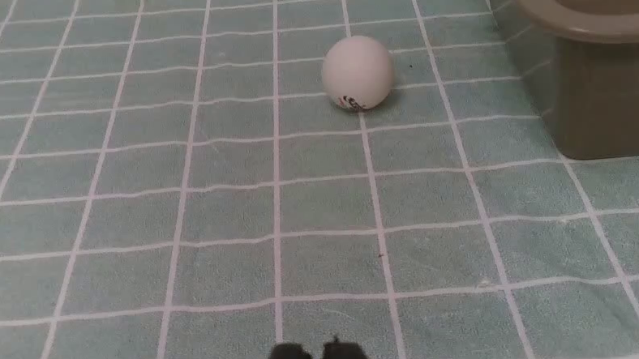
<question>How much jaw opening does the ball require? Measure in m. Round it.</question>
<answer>0.04 metres</answer>
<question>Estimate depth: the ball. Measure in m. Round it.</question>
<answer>0.38 metres</answer>
